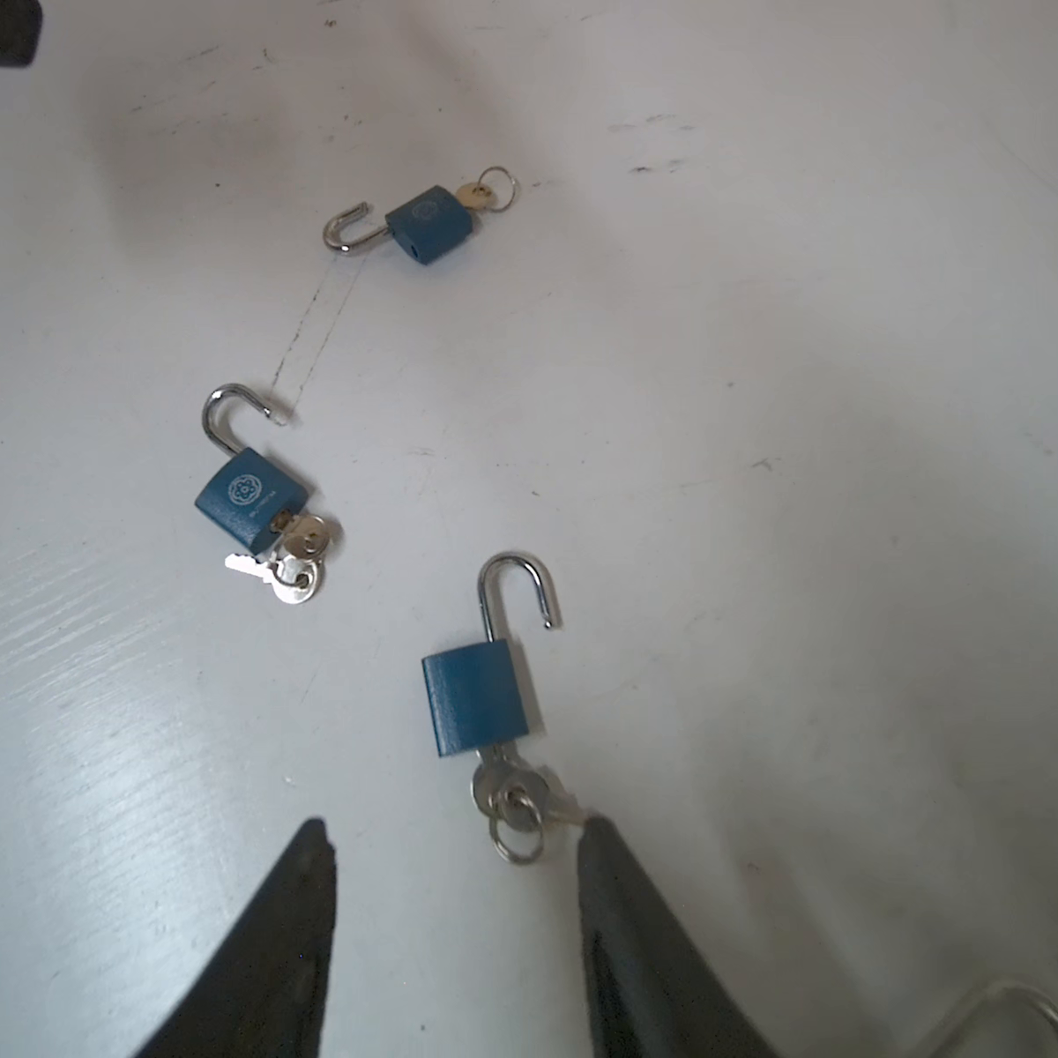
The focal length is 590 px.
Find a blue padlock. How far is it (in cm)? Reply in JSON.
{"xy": [433, 222], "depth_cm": 22.2}
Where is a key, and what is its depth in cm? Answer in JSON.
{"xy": [292, 575], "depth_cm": 18.0}
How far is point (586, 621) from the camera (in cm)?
17.3
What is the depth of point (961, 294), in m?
0.21
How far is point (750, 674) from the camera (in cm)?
16.5
